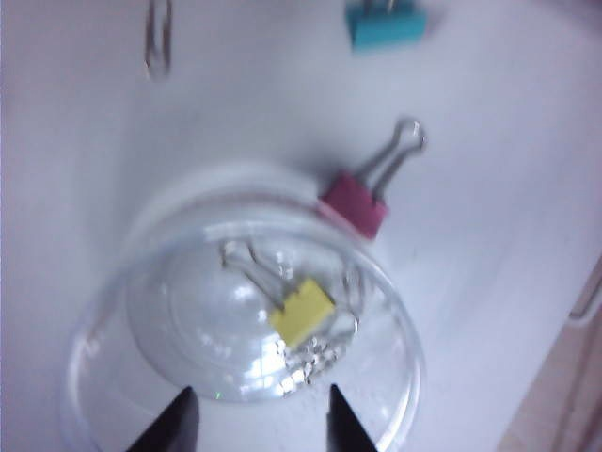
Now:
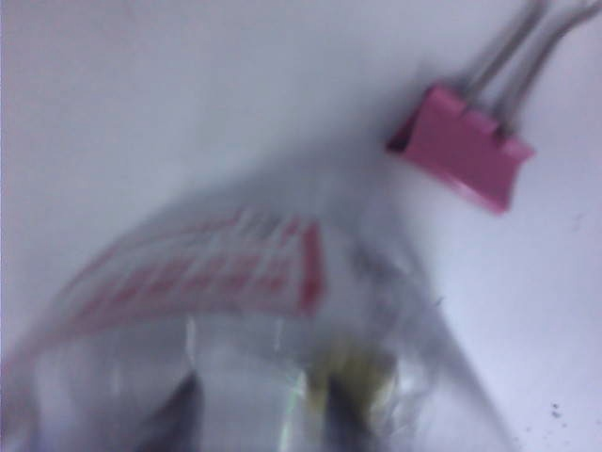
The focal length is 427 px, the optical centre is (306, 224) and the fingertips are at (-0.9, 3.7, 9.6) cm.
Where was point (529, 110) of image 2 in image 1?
[388, 191]
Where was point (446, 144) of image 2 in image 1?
[347, 202]
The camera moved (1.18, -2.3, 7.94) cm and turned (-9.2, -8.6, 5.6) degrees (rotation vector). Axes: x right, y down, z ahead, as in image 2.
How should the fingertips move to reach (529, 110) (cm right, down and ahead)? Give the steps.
Match in image 1: (388, 191)
Lens distortion: small
With the camera's turn undone = (388, 191) rotated by (9.2, 8.6, -5.6) degrees = (453, 106)
Parallax in x = 453 − 529 = -76 px
Pixels from centre = 453 − 306 = 147 px
Depth = (focal length × move right − pixels from centre × move ahead) / parallax = (427 × 1.18 − 147 × 7.94) / (-76) = (503.86 − 1167.18) / (-76) = -663.32 / (-76) = 8.7 cm
Right of the camera = (x − centre x) × depth / focal length = (529 − 306) × 8.7 / 427 = 4.5 cm
Down from the camera = (y − centre y) × depth / focal length = (110 − 224) × 8.7 / 427 = -2.3 cm
Offset = (right, down, depth) − fingertips = (4.5, -2.3, 8.7) − (-0.9, 3.7, 9.6) = (5.4, -6.0, -0.9) cm
Is that point where the fingertips would close? no
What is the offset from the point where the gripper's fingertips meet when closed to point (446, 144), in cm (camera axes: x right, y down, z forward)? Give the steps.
Match in image 1: (347, 202)
Lens distortion: small
With the camera's turn undone = (347, 202) rotated by (9.2, 8.6, -5.6) degrees = (409, 123)
Parallax in x = 409 − 446 = -37 px
Pixels from centre = 409 − 306 = 103 px
Depth = (focal length × move right − pixels from centre × move ahead) / parallax = (427 × 1.18 − 103 × 7.94) / (-37) = (503.86 − 817.82) / (-37) = -313.96 / (-37) = 8.5 cm
Right of the camera = (x − centre x) × depth / focal length = (446 − 306) × 8.5 / 427 = 2.8 cm
Down from the camera = (y − centre y) × depth / focal length = (144 − 224) × 8.5 / 427 = -1.6 cm
Offset = (right, down, depth) − fingertips = (2.8, -1.6, 8.5) − (-0.9, 3.7, 9.6) = (3.7, -5.3, -1.1) cm
Is that point where the fingertips would close? no
